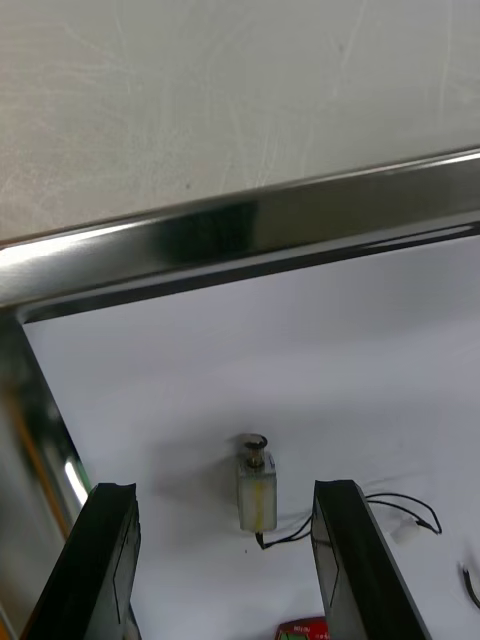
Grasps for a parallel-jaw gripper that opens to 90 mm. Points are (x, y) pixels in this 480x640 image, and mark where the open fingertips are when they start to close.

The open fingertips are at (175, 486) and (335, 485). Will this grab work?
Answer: Yes

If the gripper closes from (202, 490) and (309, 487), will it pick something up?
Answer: Yes

